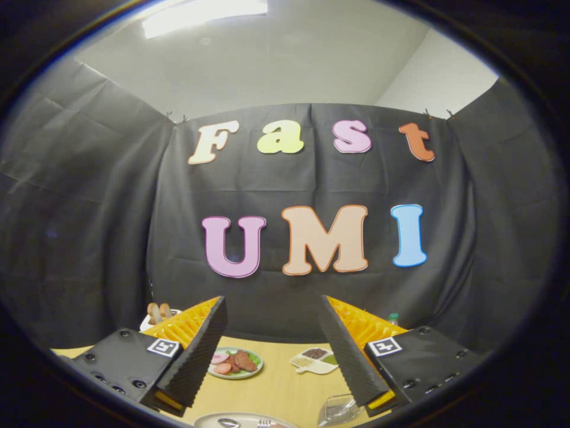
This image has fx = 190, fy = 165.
Q: Which has the lower depth value, pixel <413, 120> or the small green cap at <393, 317>?
A: the small green cap at <393, 317>
Q: Compare pixel <213, 134> with pixel <127, 204>: which one is closer to the camera?
A: pixel <127, 204>
Q: Is pixel <369, 312> nearer than 150 centimetres to the camera or not?
A: yes
Q: Could you estimate how far pixel <287, 273> is from the camera? Spell it out.
A: seventy centimetres
